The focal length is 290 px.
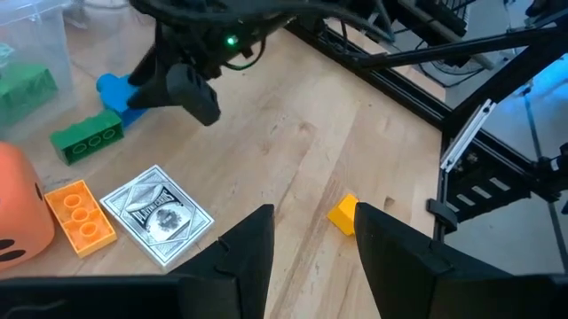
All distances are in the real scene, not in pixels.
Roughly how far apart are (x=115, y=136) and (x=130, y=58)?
14.2 cm

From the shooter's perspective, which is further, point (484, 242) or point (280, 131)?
point (484, 242)

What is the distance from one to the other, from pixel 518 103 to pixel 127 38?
379.1 centimetres

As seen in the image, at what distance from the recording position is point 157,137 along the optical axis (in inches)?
13.79

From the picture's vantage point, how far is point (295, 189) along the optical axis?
0.385 meters

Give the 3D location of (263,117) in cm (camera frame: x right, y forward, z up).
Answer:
(-3.5, 43.4, 6.8)

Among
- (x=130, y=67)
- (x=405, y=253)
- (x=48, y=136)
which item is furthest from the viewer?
(x=130, y=67)

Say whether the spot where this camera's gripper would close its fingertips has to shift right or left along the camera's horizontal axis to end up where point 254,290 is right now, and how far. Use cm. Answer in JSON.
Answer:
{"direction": "left", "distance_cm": 1.8}

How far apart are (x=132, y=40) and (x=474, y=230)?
1.980m

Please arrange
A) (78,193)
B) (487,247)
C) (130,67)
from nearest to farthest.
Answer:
(78,193), (130,67), (487,247)

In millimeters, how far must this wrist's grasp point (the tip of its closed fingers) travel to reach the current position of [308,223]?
262

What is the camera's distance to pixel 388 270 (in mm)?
77

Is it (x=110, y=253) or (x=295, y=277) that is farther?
(x=295, y=277)

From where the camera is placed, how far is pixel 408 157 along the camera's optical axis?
0.515 m

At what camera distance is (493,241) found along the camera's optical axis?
1746 millimetres

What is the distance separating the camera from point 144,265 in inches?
10.71

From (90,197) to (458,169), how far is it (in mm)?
697

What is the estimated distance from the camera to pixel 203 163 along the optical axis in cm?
35.5

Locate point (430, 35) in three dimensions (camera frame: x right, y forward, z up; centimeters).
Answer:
(39.1, 77.1, 34.3)

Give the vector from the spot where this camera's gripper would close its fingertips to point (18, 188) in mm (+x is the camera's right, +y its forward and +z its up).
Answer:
(-200, 93, 1)

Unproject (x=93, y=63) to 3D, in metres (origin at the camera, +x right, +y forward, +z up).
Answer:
(-0.254, 0.373, 0.130)

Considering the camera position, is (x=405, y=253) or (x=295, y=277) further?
(x=295, y=277)

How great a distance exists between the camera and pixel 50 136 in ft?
0.902

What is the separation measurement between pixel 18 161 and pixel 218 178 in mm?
182

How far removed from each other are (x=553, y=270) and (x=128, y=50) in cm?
251.2

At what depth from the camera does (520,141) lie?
2.567m

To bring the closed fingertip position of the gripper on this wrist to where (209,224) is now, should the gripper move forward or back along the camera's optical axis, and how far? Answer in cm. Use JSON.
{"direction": "forward", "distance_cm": 18.8}
